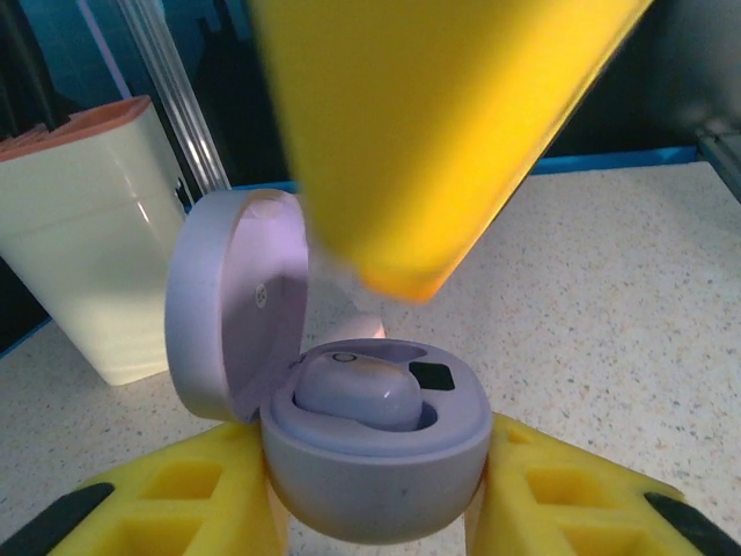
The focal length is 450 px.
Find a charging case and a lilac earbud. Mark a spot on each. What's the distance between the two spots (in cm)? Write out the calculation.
Charging case: at (366, 485), depth ≈ 6.0 cm
Lilac earbud: at (372, 390), depth ≈ 6.9 cm
Offset across the image ≈ 1.1 cm
Depth offset = 6.9 − 6.0 = 0.9 cm
Distance = √(offset across the image² + depth offset²) = √(1.1² + 0.9²) = 1.4 cm
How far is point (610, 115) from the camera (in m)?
0.566
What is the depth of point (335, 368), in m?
0.072
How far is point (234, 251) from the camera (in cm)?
8.1
